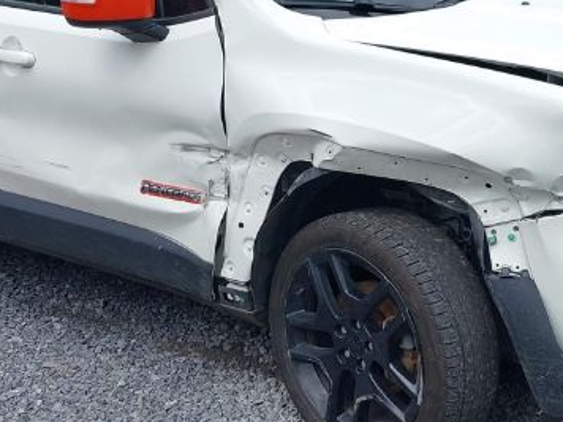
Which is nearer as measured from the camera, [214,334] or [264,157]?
[264,157]

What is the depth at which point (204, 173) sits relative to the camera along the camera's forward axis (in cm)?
344

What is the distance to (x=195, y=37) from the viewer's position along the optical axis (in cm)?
338

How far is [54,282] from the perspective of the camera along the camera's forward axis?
4814 mm

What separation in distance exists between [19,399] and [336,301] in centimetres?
132

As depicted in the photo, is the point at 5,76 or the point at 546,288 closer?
the point at 546,288

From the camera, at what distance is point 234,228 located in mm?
3413

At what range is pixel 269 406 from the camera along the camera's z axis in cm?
367

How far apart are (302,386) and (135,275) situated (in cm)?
76

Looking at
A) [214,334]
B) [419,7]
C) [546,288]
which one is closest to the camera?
[546,288]

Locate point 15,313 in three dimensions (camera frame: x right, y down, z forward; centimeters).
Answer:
(-110, 43, 453)

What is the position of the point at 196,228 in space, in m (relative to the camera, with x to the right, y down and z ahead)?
(-0.27, 0.06, 3.49)

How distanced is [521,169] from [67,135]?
172 cm

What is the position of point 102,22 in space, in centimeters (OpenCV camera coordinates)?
(-55, -58, 330)

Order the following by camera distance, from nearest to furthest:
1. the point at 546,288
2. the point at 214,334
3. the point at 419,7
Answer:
the point at 546,288, the point at 419,7, the point at 214,334

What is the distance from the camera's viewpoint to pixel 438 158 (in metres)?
2.86

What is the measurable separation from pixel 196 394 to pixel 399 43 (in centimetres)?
148

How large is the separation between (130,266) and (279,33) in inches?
40.5

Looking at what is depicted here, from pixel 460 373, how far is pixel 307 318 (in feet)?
1.77

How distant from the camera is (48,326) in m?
4.38

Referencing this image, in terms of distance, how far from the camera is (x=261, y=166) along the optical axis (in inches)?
130

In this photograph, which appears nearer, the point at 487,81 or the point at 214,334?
the point at 487,81

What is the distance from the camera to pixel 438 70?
2888 millimetres
